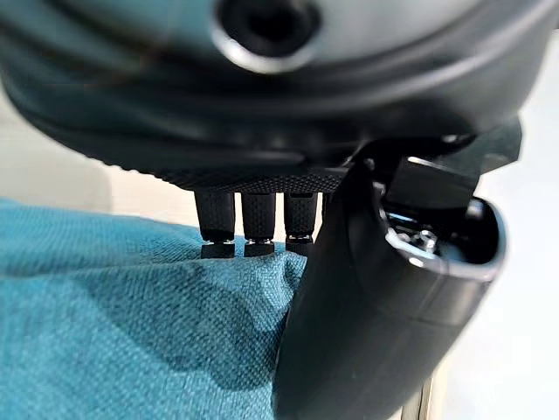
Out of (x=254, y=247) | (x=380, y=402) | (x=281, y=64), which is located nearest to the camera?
(x=281, y=64)

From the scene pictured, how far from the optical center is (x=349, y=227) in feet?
0.203

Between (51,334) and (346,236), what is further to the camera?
(51,334)

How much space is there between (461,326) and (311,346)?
0.038 metres

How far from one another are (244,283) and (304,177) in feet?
0.136

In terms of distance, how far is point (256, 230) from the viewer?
0.135 m

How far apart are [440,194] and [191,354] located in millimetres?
87

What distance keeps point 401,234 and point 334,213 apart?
0.017 m

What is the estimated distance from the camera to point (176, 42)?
0.137 ft

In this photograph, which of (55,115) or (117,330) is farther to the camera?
(117,330)

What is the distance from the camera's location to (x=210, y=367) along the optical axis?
84mm

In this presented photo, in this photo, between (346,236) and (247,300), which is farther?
(247,300)

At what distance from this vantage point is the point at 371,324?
0.062 metres

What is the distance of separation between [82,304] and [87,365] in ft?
0.065

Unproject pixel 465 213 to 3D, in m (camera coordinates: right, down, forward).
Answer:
(0.043, -0.002, 0.066)

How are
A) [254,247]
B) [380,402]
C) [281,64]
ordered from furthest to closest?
1. [254,247]
2. [380,402]
3. [281,64]

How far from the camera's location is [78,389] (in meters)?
0.084

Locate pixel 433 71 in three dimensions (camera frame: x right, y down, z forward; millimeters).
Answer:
(23, -25, 44)

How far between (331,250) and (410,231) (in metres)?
0.019

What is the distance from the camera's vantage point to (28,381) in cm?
8.1

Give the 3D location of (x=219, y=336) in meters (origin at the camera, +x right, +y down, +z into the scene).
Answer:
(-0.023, 0.037, 0.085)

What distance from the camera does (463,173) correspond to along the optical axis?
0.060m

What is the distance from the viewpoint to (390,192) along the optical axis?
0.063 meters
